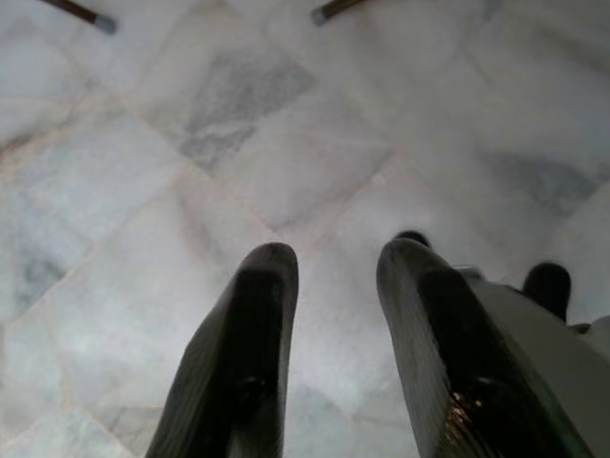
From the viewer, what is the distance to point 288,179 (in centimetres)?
68.0

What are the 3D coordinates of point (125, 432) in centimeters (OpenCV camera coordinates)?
(-32.1, 36.5, 70.2)

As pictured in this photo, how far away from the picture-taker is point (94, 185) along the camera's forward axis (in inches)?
28.00

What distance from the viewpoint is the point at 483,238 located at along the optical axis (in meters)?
0.649

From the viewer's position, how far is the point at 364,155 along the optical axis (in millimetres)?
667

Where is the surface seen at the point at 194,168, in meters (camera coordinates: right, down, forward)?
(-0.196, -0.107, 0.696)

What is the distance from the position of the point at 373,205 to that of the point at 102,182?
0.486 meters

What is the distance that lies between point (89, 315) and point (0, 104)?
43.9cm

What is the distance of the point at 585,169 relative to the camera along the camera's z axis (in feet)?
2.122

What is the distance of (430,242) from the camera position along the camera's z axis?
657 millimetres

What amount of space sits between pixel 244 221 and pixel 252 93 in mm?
227

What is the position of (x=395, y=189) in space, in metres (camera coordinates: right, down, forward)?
(0.153, -0.066, 0.662)

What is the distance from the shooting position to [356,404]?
0.661 meters

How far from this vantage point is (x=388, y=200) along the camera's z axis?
663mm

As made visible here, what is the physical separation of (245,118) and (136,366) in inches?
19.00

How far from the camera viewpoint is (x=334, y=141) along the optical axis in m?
0.673

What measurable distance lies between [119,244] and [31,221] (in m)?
0.174

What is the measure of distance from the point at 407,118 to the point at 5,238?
0.756 meters
